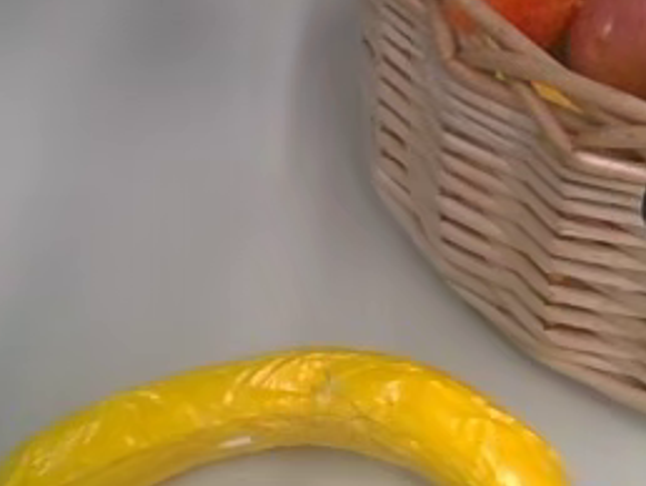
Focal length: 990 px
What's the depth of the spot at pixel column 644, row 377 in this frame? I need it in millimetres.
~266 mm.
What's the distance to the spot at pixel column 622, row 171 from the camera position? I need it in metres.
~0.218 m.
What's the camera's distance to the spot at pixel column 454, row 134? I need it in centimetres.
~24.6 cm.
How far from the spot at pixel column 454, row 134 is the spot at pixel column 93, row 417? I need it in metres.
~0.111 m.
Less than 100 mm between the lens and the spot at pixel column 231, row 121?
No.
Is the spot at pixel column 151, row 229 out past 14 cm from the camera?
Yes.
